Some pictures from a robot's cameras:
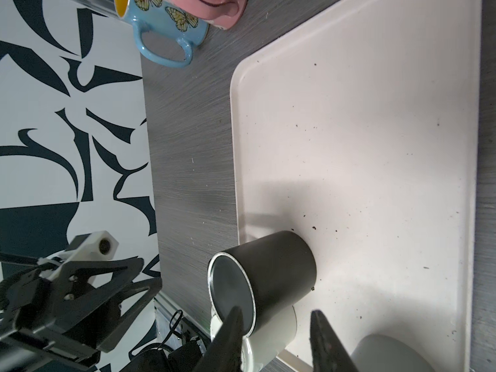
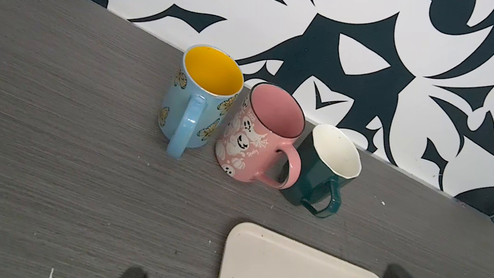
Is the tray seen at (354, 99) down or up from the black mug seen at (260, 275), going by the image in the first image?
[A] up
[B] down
[A]
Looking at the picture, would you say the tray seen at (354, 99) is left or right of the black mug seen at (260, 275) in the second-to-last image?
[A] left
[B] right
[B]
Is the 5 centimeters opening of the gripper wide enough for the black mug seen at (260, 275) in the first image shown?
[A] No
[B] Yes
[A]
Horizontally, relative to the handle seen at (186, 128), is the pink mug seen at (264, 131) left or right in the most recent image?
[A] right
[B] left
[A]
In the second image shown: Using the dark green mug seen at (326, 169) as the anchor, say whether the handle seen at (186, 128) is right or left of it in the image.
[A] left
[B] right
[A]
